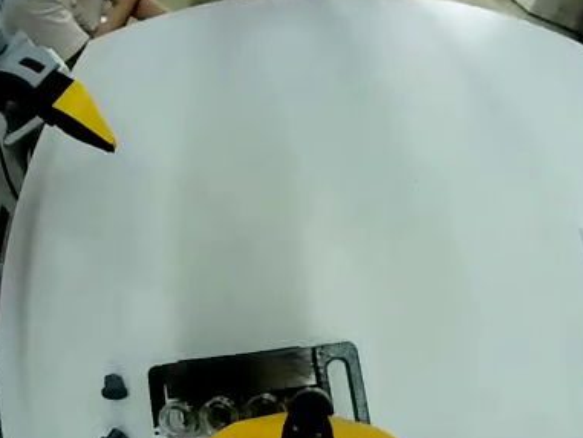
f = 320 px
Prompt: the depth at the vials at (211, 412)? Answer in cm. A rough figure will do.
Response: 13 centimetres

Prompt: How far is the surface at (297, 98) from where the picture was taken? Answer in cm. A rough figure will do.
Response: 30 centimetres

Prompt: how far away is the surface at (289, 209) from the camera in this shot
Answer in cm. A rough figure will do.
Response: 24 centimetres

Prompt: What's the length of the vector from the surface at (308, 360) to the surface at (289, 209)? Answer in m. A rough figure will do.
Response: 0.12 metres

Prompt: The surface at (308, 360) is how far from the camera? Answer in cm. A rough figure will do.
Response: 15 centimetres

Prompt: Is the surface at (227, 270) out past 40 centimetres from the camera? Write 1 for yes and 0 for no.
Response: 0

